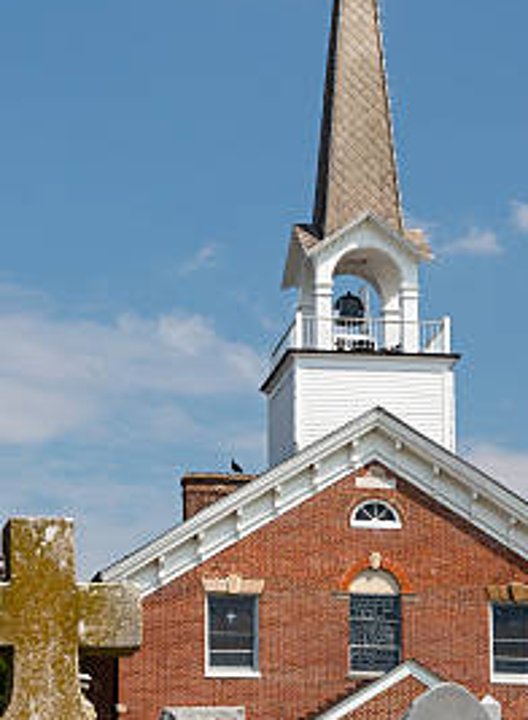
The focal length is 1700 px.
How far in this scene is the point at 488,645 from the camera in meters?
33.8

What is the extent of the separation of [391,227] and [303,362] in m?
3.98

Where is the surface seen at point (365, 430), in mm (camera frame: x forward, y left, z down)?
(34315, -2038, 1416)

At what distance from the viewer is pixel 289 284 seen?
144ft

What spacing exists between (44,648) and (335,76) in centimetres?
3937

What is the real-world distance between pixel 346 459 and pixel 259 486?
1.95 meters

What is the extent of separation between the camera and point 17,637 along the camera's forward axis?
6558 mm

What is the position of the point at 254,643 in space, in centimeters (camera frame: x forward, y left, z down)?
(3345, 19, 560)

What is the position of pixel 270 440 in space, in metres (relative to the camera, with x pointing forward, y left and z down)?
(44.03, -0.17, 2.10)

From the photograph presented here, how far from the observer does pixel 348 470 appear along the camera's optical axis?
34412 mm

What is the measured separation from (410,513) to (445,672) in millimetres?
3307

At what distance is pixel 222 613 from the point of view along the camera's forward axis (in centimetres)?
3354

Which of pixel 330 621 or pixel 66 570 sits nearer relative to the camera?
pixel 66 570

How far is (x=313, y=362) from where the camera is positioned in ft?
134

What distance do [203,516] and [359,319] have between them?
10404 mm

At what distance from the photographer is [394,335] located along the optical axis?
41821 millimetres

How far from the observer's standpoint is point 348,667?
3349cm

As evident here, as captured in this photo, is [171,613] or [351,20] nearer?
[171,613]

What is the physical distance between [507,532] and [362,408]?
6.94m

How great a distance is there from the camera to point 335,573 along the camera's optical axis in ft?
111

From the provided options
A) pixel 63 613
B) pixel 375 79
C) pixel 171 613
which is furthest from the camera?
pixel 375 79

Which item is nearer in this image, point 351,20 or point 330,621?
point 330,621

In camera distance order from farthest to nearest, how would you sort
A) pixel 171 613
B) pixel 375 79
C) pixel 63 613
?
pixel 375 79, pixel 171 613, pixel 63 613
